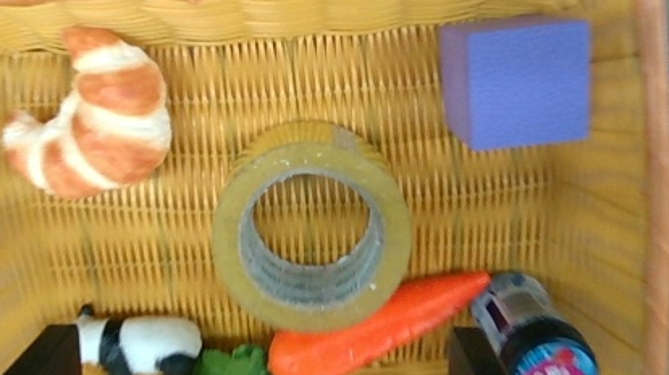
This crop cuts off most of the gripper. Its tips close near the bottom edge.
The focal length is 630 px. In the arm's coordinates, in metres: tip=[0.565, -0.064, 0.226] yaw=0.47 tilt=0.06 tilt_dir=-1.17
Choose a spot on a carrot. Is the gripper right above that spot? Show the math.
Carrot: pixel (307, 361)
Spot straight below the gripper: (289, 171)
Gap right in the picture ~ 0.010 m
Gap up in the picture ~ -0.109 m
Picture right, in the arm's axes = (cos(yaw), sin(yaw)) = (cos(0.47), sin(0.47)) = (0.892, 0.453)
Picture up, in the arm's axes = (-sin(yaw), cos(yaw)) = (-0.453, 0.892)
Move = gap right * picture right + gap up * picture up = 0.010 * (0.892, 0.453) + (-0.109) * (-0.453, 0.892) = (0.058, -0.093) m
Target = tip + move = (0.565, -0.064) + (0.058, -0.093) = (0.623, -0.157) m
Length of the move = sqrt(0.058**2 + (-0.093)**2) = 0.110 m
Lined up (within 0.02 m)? 0.110 >= 0.02, so no
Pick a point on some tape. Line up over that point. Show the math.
Tape: pixel (293, 296)
Spot straight below the gripper: (289, 171)
Gap right in the picture ~ 0.001 m
Gap up in the picture ~ -0.066 m
Picture right, in the arm's axes = (cos(yaw), sin(yaw)) = (cos(0.47), sin(0.47)) = (0.892, 0.453)
Picture up, in the arm's axes = (-sin(yaw), cos(yaw)) = (-0.453, 0.892)
Move = gap right * picture right + gap up * picture up = 0.001 * (0.892, 0.453) + (-0.066) * (-0.453, 0.892) = (0.031, -0.058) m
Target = tip + move = (0.565, -0.064) + (0.031, -0.058) = (0.596, -0.122) m
Length of the move = sqrt(0.031**2 + (-0.058)**2) = 0.066 m
Lined up before the move (within 0.02 m)? 0.066 >= 0.02, so no
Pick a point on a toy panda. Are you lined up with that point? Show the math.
Toy panda: pixel (131, 346)
Spot straight below the gripper: (289, 171)
Gap right in the picture ~ -0.096 m
Gap up in the picture ~ -0.099 m
Picture right, in the arm's axes = (cos(yaw), sin(yaw)) = (cos(0.47), sin(0.47)) = (0.892, 0.453)
Picture up, in the arm's axes = (-sin(yaw), cos(yaw)) = (-0.453, 0.892)
Move = gap right * picture right + gap up * picture up = -0.096 * (0.892, 0.453) + (-0.099) * (-0.453, 0.892) = (-0.041, -0.132) m
Target = tip + move = (0.565, -0.064) + (-0.041, -0.132) = (0.524, -0.196) m
Length of the move = sqrt((-0.041)**2 + (-0.132)**2) = 0.138 m
Lined up (within 0.02 m)? 0.138 >= 0.02, so no
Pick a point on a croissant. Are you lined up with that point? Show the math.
Croissant: pixel (107, 139)
Spot straight below the gripper: (289, 171)
Gap right in the picture ~ -0.094 m
Gap up in the picture ~ 0.031 m
Picture right, in the arm's axes = (cos(yaw), sin(yaw)) = (cos(0.47), sin(0.47)) = (0.892, 0.453)
Picture up, in the arm's axes = (-sin(yaw), cos(yaw)) = (-0.453, 0.892)
Move = gap right * picture right + gap up * picture up = -0.094 * (0.892, 0.453) + 0.031 * (-0.453, 0.892) = (-0.098, -0.015) m
Target = tip + move = (0.565, -0.064) + (-0.098, -0.015) = (0.467, -0.079) m
Length of the move = sqrt((-0.098)**2 + (-0.015)**2) = 0.099 m
Lined up (within 0.02 m)? 0.099 >= 0.02, so no
